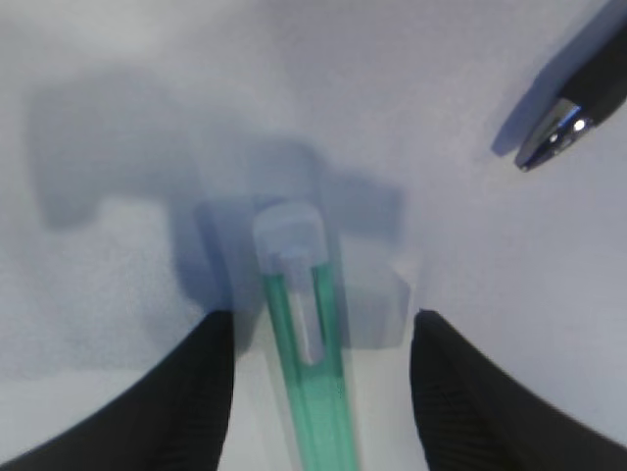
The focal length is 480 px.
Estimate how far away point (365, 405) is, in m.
0.136
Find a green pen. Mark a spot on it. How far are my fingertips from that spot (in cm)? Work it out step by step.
Where the fingertips would meet: at (323, 346), depth ≈ 12.0 cm
Green pen: at (290, 239), depth ≈ 10.2 cm
Forward = object depth − fingertip depth = 10.2 − 12.0 = -1.8 cm
Right of the fingertips ≈ -0.7 cm
Down from the fingertips ≈ -2.7 cm
Total distance = √(forward² + right² + down²) = √((-1.8)² + (-0.7)² + (-2.7)²) = 3.3 cm
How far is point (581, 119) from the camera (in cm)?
10.1
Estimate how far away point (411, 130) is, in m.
0.104
